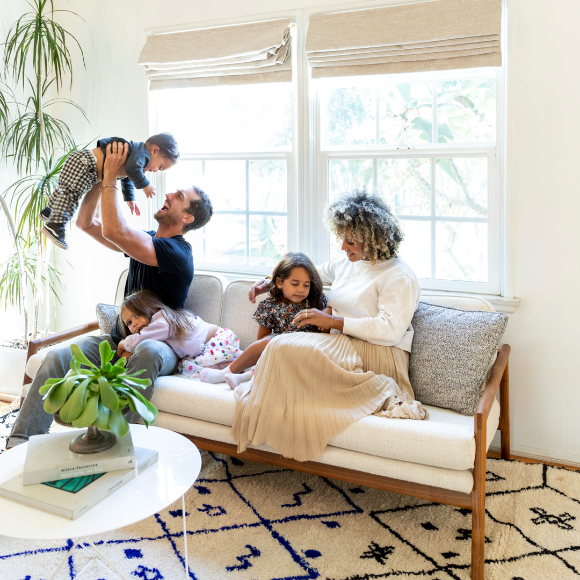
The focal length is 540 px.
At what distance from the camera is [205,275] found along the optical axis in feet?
10.0

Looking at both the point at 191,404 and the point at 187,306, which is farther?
the point at 187,306

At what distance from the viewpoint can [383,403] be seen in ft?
7.04

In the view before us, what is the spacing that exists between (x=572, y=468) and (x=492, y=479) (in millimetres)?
436

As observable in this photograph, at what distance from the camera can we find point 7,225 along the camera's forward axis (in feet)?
11.7

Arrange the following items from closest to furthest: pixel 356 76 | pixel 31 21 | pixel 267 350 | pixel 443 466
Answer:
1. pixel 443 466
2. pixel 267 350
3. pixel 356 76
4. pixel 31 21

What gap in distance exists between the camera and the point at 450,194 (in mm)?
2822

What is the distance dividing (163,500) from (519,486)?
5.42 feet

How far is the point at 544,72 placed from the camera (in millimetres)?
2469

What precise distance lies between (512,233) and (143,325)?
1.82 metres

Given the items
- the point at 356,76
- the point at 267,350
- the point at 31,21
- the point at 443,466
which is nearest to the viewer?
the point at 443,466

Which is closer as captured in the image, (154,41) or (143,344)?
(143,344)

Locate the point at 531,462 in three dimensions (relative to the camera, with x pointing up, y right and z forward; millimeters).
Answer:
(-831, 1165, 2623)

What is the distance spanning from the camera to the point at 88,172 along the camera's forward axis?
2.59 meters

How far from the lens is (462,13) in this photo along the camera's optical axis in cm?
254

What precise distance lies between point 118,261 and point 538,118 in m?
2.62

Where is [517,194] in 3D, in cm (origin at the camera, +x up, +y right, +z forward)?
(45, 108, 258)

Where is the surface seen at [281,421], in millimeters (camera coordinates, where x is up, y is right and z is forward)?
(-505, -32, 2094)

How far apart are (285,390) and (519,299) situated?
4.17 ft

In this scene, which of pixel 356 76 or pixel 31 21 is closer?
pixel 356 76

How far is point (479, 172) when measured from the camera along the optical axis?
9.04ft

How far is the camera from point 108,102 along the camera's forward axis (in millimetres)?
3510

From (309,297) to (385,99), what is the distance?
116 cm
